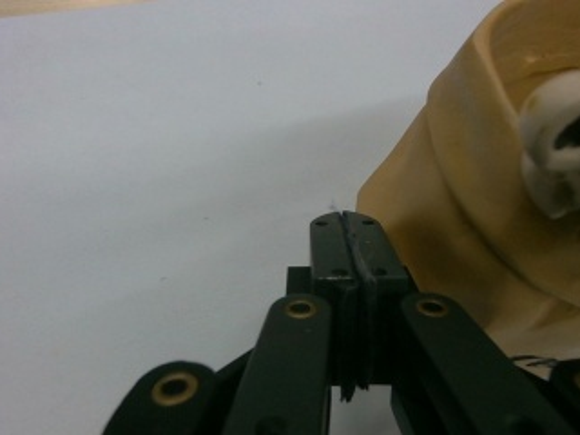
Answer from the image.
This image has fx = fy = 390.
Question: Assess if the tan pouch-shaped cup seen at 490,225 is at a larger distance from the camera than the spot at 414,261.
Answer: no

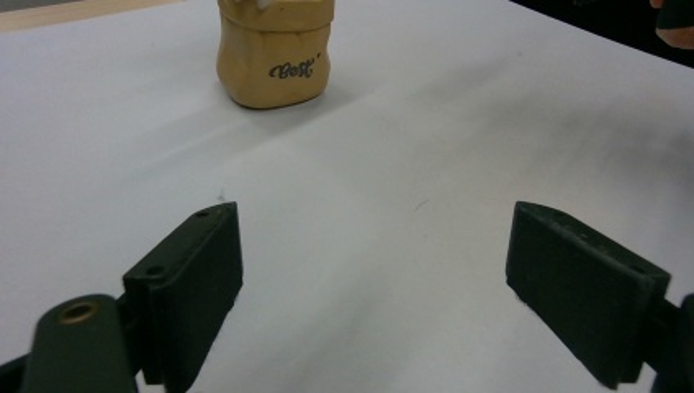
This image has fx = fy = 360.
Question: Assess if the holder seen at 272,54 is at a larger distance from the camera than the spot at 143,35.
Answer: no

